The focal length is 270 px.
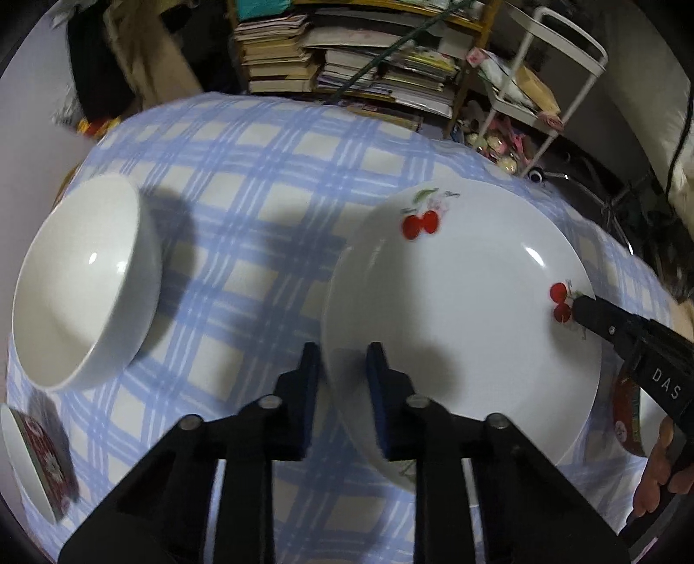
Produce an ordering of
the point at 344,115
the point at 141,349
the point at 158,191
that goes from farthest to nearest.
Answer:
the point at 344,115, the point at 158,191, the point at 141,349

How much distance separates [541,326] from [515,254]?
0.172 feet

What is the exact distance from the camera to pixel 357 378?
0.379 feet

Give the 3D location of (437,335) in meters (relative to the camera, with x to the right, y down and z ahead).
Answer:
(0.052, 0.029, 0.140)

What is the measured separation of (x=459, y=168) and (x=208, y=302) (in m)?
0.199

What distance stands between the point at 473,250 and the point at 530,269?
0.048 metres

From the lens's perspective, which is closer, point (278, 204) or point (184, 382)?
point (184, 382)

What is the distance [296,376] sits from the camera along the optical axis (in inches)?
3.74

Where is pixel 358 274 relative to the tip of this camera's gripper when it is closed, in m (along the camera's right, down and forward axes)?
(0.008, -0.039, 0.001)

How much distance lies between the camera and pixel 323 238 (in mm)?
153

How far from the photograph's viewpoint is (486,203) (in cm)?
14.9

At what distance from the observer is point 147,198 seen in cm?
16.4

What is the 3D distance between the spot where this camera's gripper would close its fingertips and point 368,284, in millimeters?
36

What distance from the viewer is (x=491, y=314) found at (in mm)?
146

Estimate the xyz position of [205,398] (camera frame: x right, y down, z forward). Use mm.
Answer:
(-74, 63, 120)

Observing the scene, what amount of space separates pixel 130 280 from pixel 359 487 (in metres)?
0.149

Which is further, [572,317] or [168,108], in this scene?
[168,108]

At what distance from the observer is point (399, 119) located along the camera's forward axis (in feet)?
2.369

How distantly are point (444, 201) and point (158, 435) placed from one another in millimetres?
224

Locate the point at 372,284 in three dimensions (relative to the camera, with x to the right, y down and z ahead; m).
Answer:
(0.015, 0.001, 0.137)

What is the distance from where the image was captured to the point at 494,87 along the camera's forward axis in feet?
1.365

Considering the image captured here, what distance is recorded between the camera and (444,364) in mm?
134

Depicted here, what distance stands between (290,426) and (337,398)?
0.123ft

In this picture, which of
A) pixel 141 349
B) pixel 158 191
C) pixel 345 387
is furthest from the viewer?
pixel 158 191

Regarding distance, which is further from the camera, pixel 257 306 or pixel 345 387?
pixel 257 306

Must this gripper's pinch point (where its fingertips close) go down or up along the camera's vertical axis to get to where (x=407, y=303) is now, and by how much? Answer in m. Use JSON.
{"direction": "up", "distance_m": 0.023}

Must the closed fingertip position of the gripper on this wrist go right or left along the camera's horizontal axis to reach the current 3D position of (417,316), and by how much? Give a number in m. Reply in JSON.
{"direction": "right", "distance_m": 0.040}
